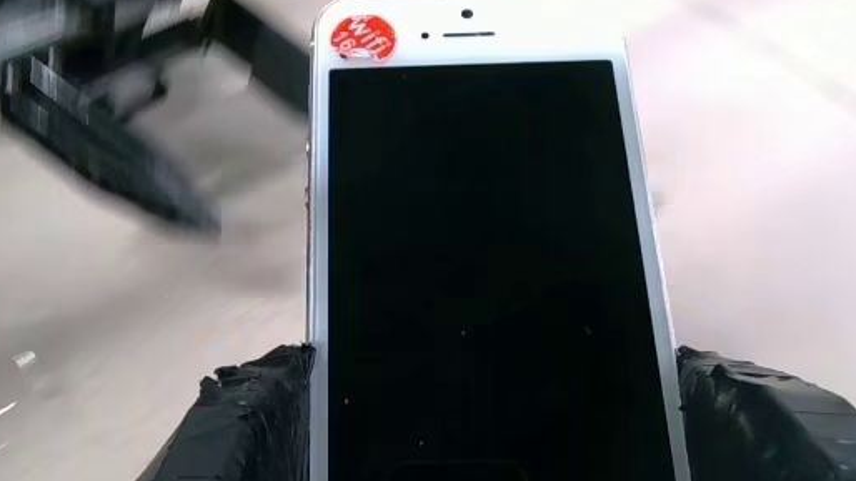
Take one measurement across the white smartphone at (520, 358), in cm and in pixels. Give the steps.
Actual span ≈ 5.4 cm
Edge pixels: (315, 358), (673, 358)
Span in the image = 673 - 315 = 358 px
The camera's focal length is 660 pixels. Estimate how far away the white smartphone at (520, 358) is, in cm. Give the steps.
Depth = focal length * actual span / span in the image = 660 * 5.4 / 358 = 10.0 cm
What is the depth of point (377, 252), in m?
0.107
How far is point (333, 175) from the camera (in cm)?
11.2
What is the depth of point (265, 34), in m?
0.231
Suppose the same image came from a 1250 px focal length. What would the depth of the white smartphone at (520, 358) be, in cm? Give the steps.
Depth = focal length * actual span / span in the image = 1250 * 5.4 / 358 = 18.9 cm
